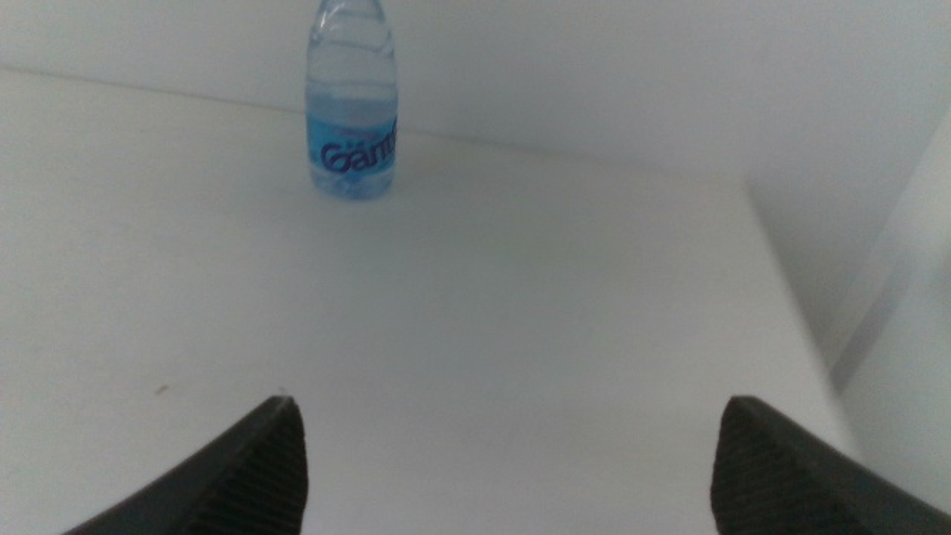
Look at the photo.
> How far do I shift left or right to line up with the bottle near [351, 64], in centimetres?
Left: 9.2 cm
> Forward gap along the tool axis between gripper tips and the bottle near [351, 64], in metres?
Approx. 0.376 m
